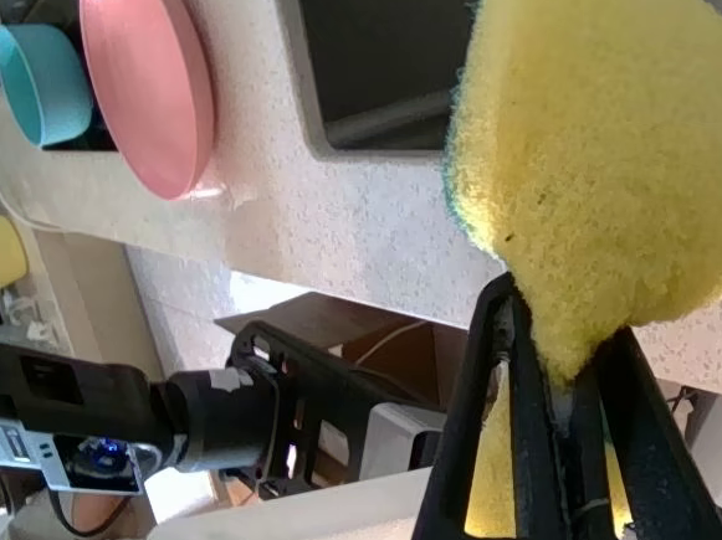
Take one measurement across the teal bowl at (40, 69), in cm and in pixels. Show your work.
Actual size ~ 10.9 cm
Edges: (27, 25), (62, 140)
Apparent size = sqrt((62 - 27)**2 + (140 - 25)**2) = 120 px
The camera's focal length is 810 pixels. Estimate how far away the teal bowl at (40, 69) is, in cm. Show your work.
Distance = focal length * actual size / apparent size = 810 * 10.9 / 120 = 73.6 cm
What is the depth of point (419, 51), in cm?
59.3
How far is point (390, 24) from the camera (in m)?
0.573
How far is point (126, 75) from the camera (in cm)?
69.9
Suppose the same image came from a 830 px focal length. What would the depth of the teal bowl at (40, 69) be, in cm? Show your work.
Distance = focal length * actual size / apparent size = 830 * 10.9 / 120 = 75.4 cm
